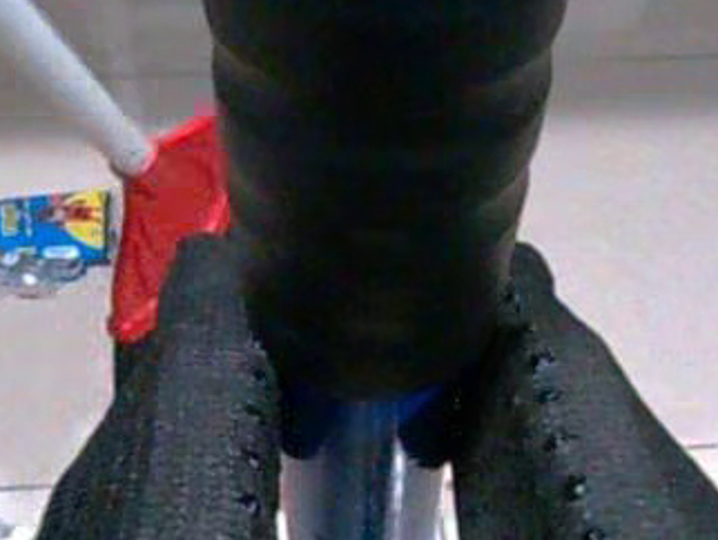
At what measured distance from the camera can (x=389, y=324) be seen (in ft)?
0.24

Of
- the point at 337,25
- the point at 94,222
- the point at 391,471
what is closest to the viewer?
the point at 337,25

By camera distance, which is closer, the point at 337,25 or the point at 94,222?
the point at 337,25

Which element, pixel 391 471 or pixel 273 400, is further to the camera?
pixel 391 471

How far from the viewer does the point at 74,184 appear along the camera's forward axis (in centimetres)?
97.7

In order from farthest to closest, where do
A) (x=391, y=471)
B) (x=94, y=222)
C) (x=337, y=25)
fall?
(x=94, y=222)
(x=391, y=471)
(x=337, y=25)

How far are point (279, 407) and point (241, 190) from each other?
1.8 cm

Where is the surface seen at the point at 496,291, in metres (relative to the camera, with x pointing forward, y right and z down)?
(0.077, 0.011, 0.002)

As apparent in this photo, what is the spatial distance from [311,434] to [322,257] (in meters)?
0.02

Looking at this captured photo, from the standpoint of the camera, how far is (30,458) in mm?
768

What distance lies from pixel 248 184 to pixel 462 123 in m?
0.02

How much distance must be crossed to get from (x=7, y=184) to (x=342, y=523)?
38.01 inches

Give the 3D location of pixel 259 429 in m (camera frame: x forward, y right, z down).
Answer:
(0.065, -0.007, 0.011)

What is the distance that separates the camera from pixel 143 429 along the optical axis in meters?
0.06

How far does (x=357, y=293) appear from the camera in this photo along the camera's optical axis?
0.07m

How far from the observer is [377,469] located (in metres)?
0.09

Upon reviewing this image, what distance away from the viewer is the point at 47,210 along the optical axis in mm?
914

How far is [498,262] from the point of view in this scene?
0.07 metres

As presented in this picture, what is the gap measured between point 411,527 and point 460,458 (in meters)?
0.02

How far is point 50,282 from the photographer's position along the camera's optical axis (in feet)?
2.89

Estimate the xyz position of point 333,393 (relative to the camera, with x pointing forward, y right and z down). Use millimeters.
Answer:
(78, -2, 10)
